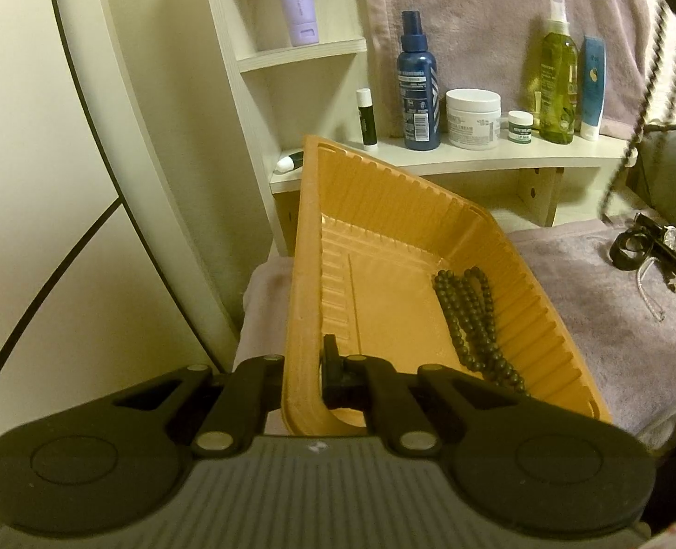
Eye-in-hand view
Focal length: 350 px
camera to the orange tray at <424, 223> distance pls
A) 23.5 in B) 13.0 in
B
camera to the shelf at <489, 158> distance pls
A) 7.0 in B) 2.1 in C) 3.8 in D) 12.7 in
D
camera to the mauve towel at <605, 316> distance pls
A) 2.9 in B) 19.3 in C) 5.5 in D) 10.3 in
D
